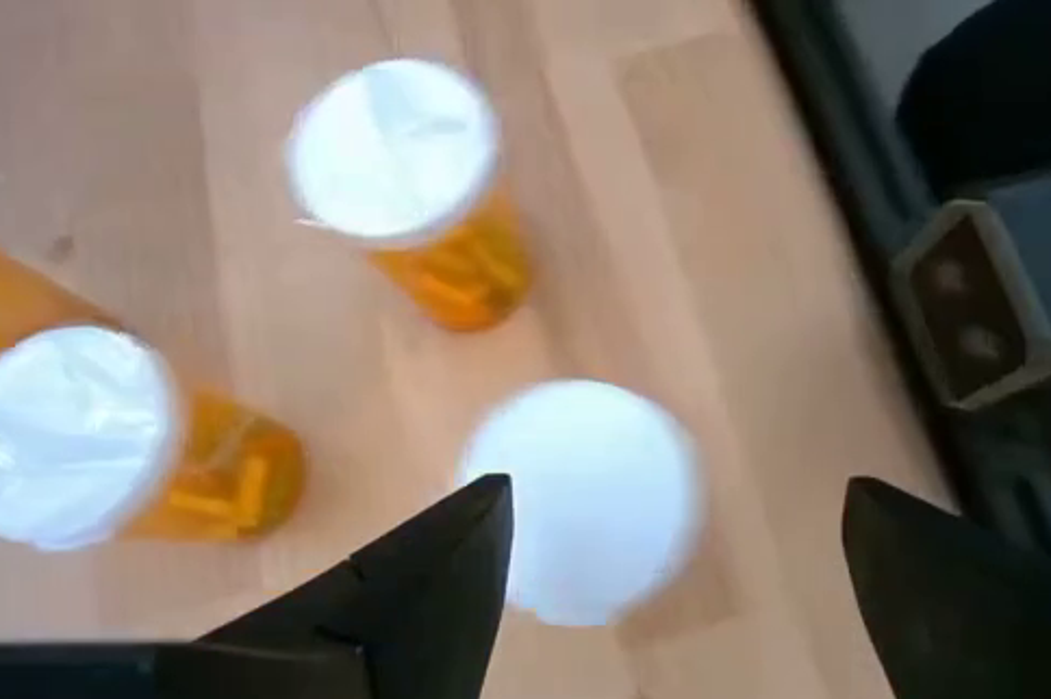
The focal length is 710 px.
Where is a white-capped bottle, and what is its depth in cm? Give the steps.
Location: (572, 528)
Edges: (541, 383), (635, 607)
Span in pixels = √((635 - 541)² + (607 - 383)²) = 243 px
Physical span ≈ 4.7 cm
Distance from the camera = focal length · physical span / span in pixels = 710 · 4.7 / 243 = 13.7 cm
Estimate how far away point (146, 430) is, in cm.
14.0
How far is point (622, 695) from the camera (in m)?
0.188
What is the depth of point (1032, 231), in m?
0.156
